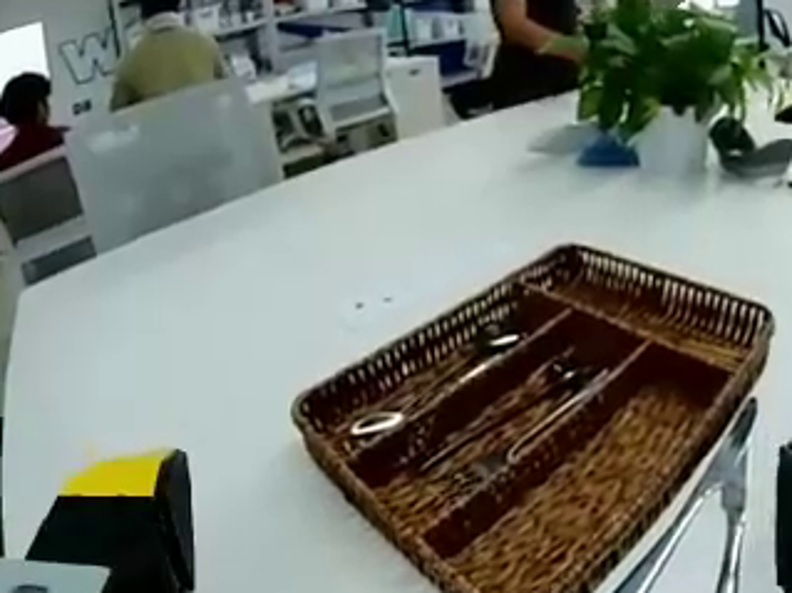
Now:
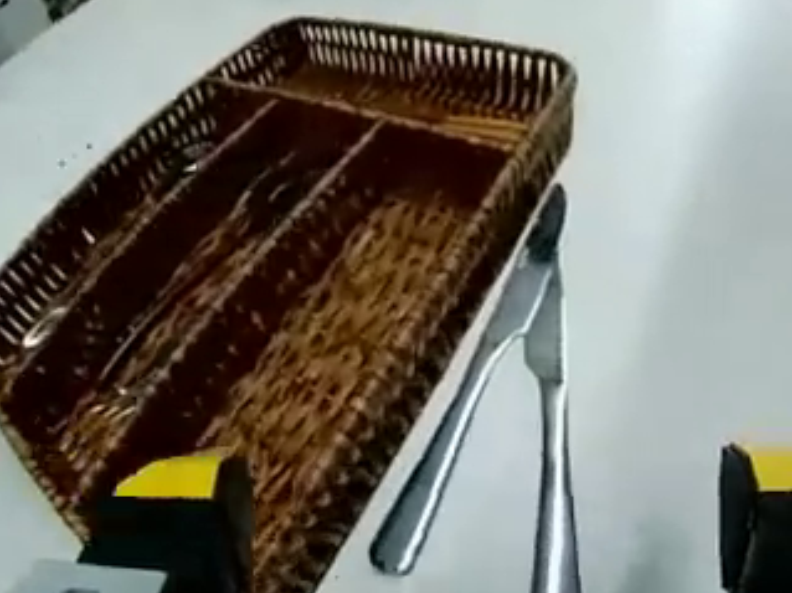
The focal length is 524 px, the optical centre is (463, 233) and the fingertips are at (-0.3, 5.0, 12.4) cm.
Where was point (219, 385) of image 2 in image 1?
[521, 490]
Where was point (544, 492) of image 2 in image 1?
[721, 580]
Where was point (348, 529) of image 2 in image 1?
[599, 583]
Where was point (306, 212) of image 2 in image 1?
[597, 395]
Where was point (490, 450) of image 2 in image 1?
[692, 551]
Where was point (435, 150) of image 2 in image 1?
[680, 364]
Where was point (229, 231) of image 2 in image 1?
[527, 393]
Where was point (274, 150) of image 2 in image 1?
[561, 343]
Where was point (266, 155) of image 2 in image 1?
[556, 345]
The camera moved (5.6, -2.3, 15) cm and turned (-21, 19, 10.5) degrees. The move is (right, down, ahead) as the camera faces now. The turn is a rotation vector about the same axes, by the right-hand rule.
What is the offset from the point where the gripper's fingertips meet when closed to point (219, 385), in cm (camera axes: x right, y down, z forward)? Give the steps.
In image 1: (521, 490)
Lens distortion: too large to triangulate
Estimated depth ~ 21.6 cm
Right of the camera ~ -11.3 cm
Down from the camera ~ 7.0 cm
Offset = (right, down, depth) - fingertips = (-11.3, 7.0, 21.6) - (-0.3, 5.0, 12.4) = (-11.0, 2.0, 9.2) cm
Would the fingertips close on that exact spot? no
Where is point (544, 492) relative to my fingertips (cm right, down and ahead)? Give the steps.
In image 1: (721, 580)
Lens distortion: too large to triangulate
Estimated depth ~ 18.8 cm
Right of the camera ~ 3.2 cm
Down from the camera ~ 10.3 cm
Offset = (right, down, depth) - fingertips = (3.2, 10.3, 18.8) - (-0.3, 5.0, 12.4) = (3.5, 5.3, 6.4) cm
Would the fingertips close on that exact spot? no
